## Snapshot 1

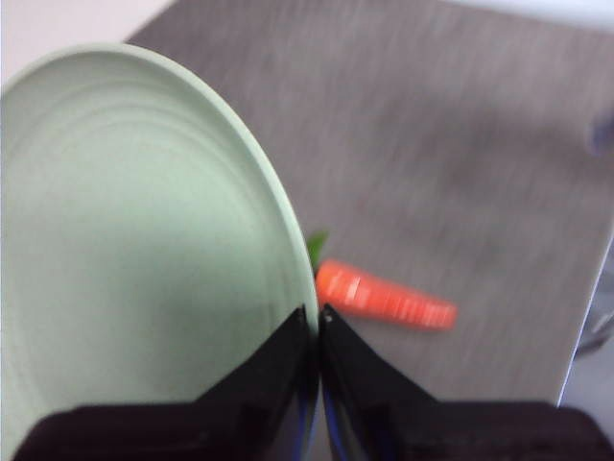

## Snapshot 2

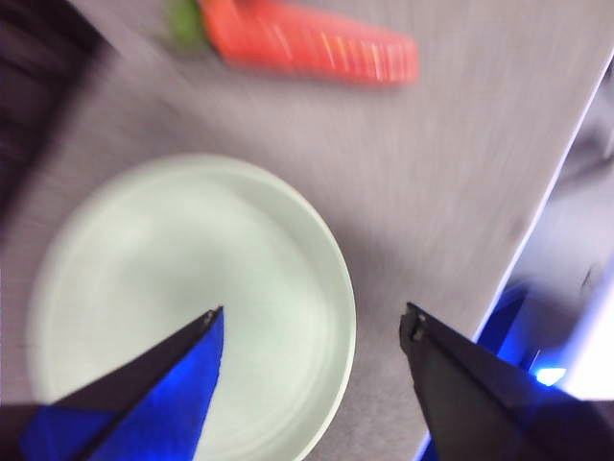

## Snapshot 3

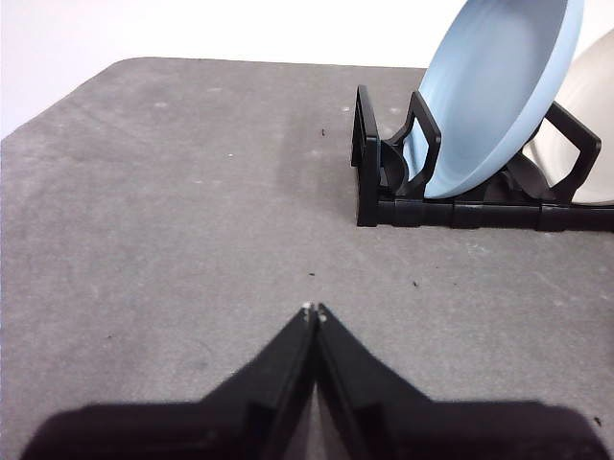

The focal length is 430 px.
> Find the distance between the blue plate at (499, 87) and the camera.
About 345 millimetres.
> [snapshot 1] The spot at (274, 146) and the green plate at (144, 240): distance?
About 437 millimetres.
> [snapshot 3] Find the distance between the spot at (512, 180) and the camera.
About 397 millimetres.
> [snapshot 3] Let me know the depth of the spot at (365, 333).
About 269 millimetres.
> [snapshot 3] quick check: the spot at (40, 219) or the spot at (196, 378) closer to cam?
The spot at (196, 378).
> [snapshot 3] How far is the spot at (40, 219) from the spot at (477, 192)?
About 350 millimetres.
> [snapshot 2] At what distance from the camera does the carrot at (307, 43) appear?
About 284 millimetres.
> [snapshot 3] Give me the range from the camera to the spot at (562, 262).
About 328 millimetres.
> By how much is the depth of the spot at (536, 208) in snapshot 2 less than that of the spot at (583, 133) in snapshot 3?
72 millimetres.
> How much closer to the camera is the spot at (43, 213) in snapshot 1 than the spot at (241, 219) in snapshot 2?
122 millimetres.
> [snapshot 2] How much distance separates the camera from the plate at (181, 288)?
About 287 millimetres.
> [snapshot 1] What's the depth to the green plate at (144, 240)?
About 157 millimetres.
